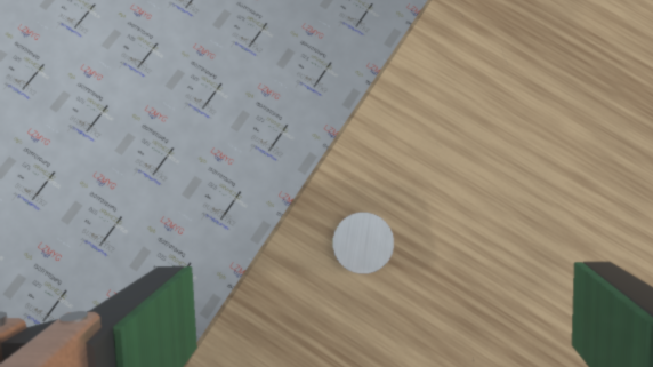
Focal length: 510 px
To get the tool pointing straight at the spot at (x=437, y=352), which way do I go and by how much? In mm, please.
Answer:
21 millimetres to the right / 41 millimetres down
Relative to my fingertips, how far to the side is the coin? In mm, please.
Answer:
6 millimetres to the left
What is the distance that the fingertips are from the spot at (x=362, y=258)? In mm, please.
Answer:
~64 millimetres
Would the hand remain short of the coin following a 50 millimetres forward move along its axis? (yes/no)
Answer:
Yes
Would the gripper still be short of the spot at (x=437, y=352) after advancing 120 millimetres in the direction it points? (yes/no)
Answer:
No
